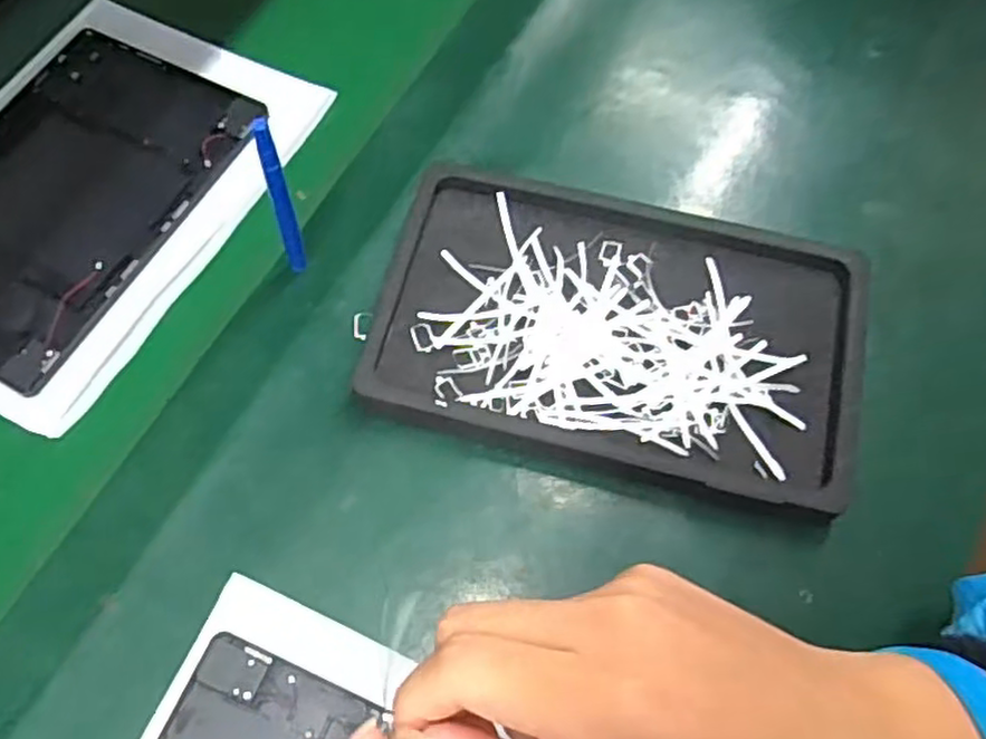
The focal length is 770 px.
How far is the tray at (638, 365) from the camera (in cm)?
41.2
